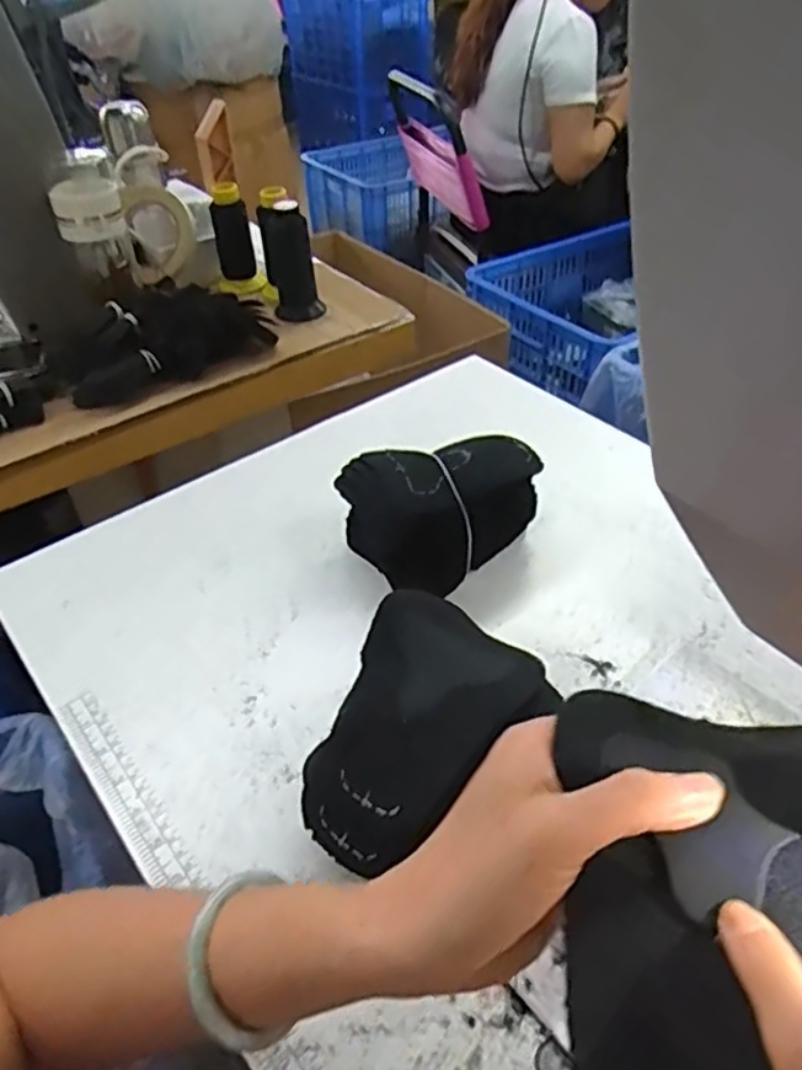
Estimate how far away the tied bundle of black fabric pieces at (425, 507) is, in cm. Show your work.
Edges: (334, 486), (534, 486)
Actual size ≈ 16.0 cm
Size in the image = 534 - 334 = 200 px
Focal length ≈ 740 px
Depth = focal length · actual size / size in the image = 740 · 16.0 / 200 = 59.2 cm
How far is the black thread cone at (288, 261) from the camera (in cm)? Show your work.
Edges: (277, 200), (304, 322)
Actual size ≈ 14.8 cm
Size in the image = √((304 - 277)² + (322 - 200)²) = 125 px
Depth = focal length · actual size / size in the image = 740 · 14.8 / 125 = 87.6 cm
